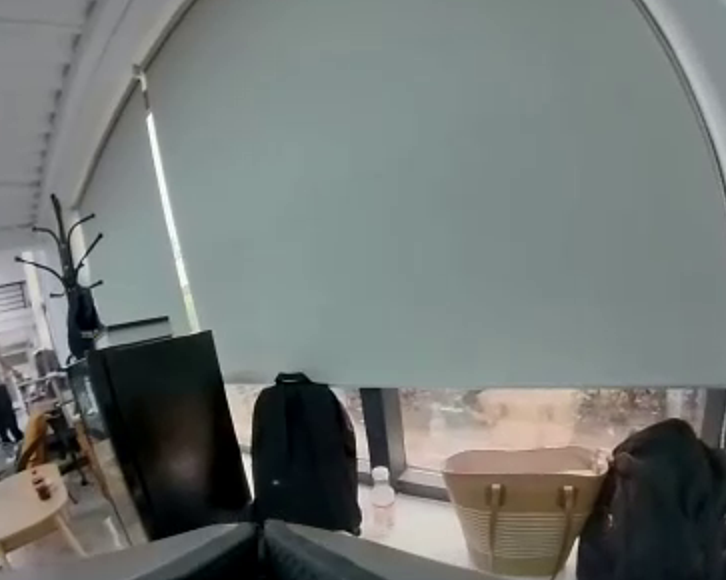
Query: What's the camera depth reading for the spot at pixel (521, 505)? No need to be exact.
Result: 566 mm
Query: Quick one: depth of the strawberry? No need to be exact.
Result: This image doesn't seem to have a strawberry in it.
Query: Roughly how far is the woven basket @ (525, 507) from the spot at pixel (301, 441) in the actual scene? No need to be exact.
Result: 639 mm
